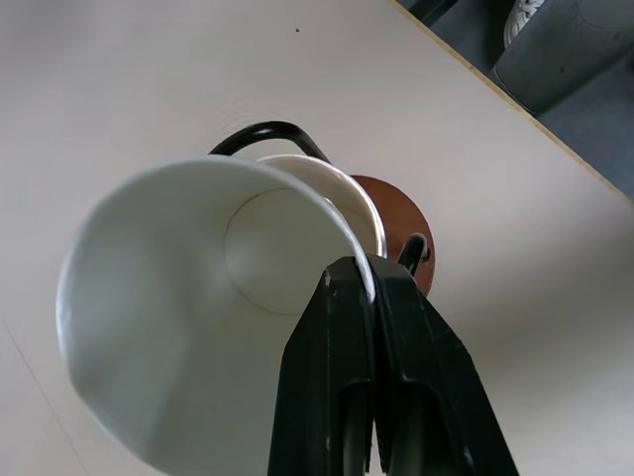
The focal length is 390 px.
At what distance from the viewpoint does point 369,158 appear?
24.9 centimetres

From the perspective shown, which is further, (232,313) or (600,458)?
(600,458)

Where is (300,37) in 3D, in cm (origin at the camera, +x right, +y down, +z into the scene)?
(-1.1, -13.9, 26.7)

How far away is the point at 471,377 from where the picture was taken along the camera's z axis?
6.1cm

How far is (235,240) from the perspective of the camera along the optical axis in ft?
0.526

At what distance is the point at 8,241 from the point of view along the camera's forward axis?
31.3 cm

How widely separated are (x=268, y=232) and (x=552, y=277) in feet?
0.546

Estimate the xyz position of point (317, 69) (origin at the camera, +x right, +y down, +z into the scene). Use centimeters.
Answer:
(0.0, -11.4, 26.3)

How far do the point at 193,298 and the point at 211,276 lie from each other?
0.050 feet

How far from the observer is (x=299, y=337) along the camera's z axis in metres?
0.068

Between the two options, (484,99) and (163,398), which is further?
(484,99)

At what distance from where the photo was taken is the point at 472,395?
59 mm

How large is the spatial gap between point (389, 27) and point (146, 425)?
0.260 m

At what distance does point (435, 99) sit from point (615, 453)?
222mm

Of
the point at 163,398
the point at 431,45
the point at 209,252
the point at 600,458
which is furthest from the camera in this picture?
the point at 431,45

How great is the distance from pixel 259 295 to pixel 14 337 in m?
0.260

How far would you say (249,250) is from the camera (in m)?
0.161

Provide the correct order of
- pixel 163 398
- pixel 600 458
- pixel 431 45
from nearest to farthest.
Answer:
pixel 163 398 < pixel 600 458 < pixel 431 45

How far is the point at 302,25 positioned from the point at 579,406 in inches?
11.39

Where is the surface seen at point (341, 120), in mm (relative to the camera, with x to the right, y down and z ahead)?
(16, -78, 256)

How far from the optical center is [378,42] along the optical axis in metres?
0.255

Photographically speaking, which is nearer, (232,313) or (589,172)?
(232,313)

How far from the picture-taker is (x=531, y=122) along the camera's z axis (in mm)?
230
